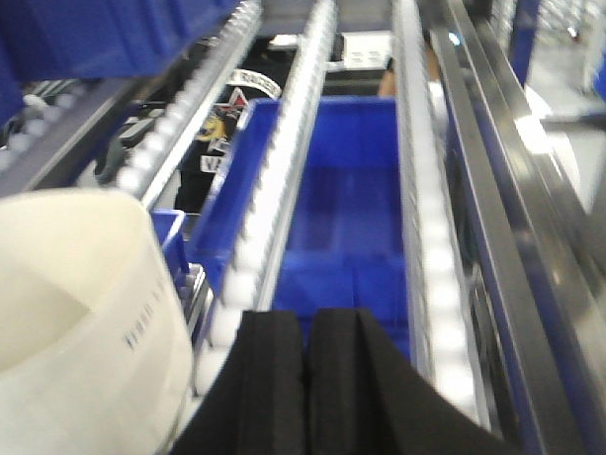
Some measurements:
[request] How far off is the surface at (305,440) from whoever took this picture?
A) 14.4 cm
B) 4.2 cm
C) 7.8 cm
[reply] C) 7.8 cm
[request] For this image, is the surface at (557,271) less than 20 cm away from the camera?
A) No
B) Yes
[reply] A) No
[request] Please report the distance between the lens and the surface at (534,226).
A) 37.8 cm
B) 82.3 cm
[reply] A) 37.8 cm
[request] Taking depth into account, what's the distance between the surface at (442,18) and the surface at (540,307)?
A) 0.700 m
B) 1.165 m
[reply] A) 0.700 m
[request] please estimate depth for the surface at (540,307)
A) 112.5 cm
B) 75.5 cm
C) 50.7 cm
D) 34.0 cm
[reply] D) 34.0 cm
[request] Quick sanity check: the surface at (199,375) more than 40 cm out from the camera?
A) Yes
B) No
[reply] B) No
